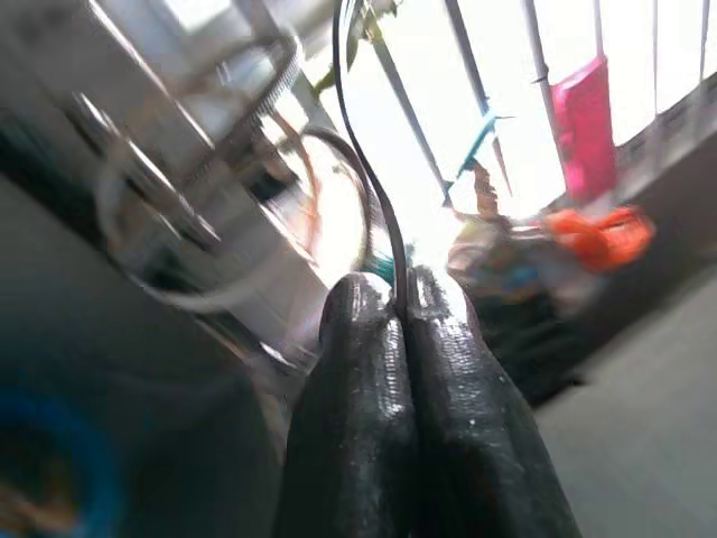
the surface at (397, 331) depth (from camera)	73 mm
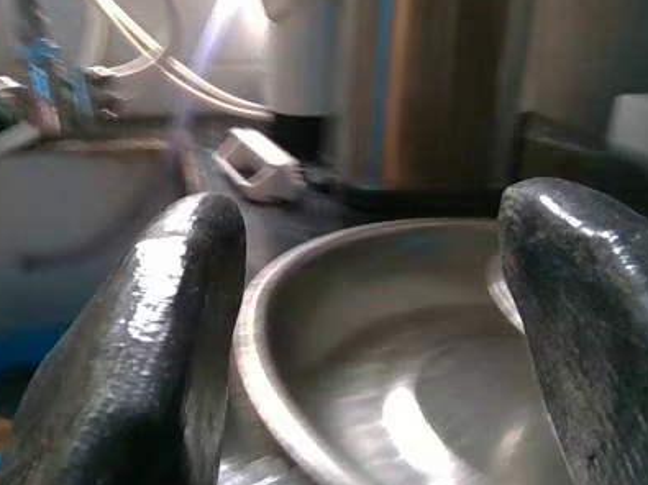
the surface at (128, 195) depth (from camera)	537 mm
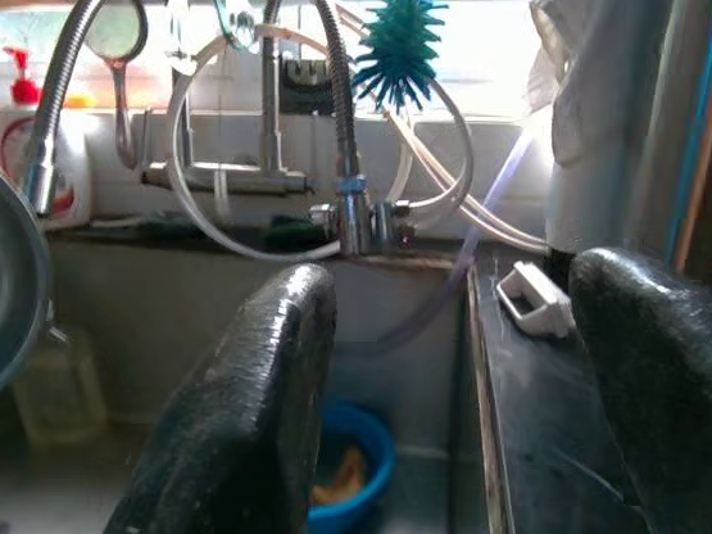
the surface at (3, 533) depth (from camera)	459 mm
